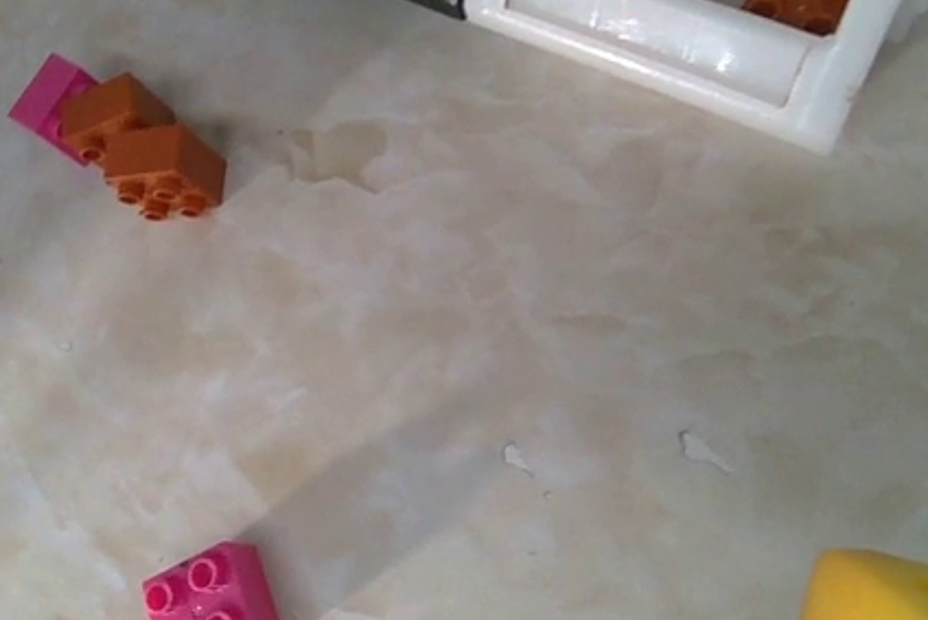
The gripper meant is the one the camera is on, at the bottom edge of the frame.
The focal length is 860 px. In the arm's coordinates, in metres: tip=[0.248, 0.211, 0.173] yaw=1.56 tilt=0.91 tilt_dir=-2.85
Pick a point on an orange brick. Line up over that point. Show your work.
Orange brick: at (163, 171)
Going straight down, the gripper lands at: (606, 617)
Gap right in the picture ≈ -0.133 m
Gap up in the picture ≈ 0.147 m
Picture right, in the arm's axes = (cos(yaw), sin(yaw)) = (cos(1.56), sin(1.56)) = (0.011, 1.000)
Picture up, in the arm's axes = (-sin(yaw), cos(yaw)) = (-1.000, 0.011)
Move = gap right × picture right + gap up × picture up = -0.133 × (0.011, 1.000) + 0.147 × (-1.000, 0.011) = (-0.148, -0.131) m
Goal = tip + move = (0.248, 0.211) + (-0.148, -0.131) = (0.100, 0.080) m
Length of the move = √((-0.148)² + (-0.131)²) = 0.198 m
Lined up to begin with (within 0.02 m)? 0.198 ≥ 0.02, so no
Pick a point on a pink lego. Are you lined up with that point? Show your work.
Pink lego: at (211, 610)
Going straight down, the gripper lands at: (606, 617)
Gap right in the picture ≈ -0.111 m
Gap up in the picture ≈ 0.004 m
Picture right, in the arm's axes = (cos(yaw), sin(yaw)) = (cos(1.56), sin(1.56)) = (0.011, 1.000)
Picture up, in the arm's axes = (-sin(yaw), cos(yaw)) = (-1.000, 0.011)
Move = gap right × picture right + gap up × picture up = -0.111 × (0.011, 1.000) + 0.004 × (-1.000, 0.011) = (-0.005, -0.111) m
Goal = tip + move = (0.248, 0.211) + (-0.005, -0.111) = (0.243, 0.100) m
Length of the move = √((-0.005)² + (-0.111)²) = 0.111 m
Lined up (within 0.02 m)? 0.111 ≥ 0.02, so no
